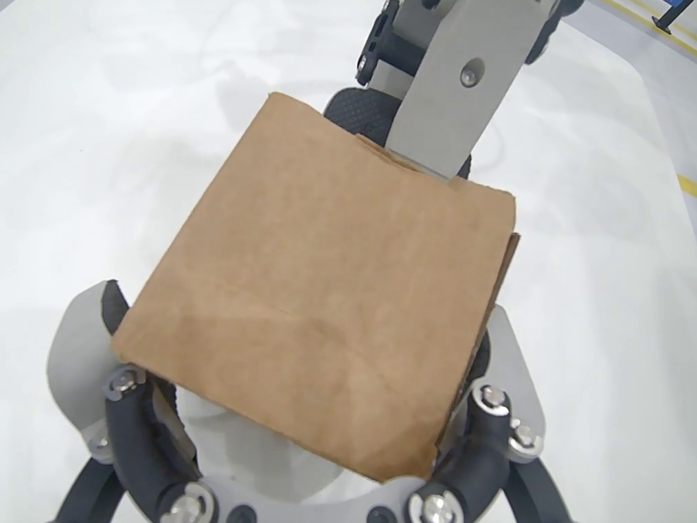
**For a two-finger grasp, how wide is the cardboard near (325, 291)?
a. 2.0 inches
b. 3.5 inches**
b.

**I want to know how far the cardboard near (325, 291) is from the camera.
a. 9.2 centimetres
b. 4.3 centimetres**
a.

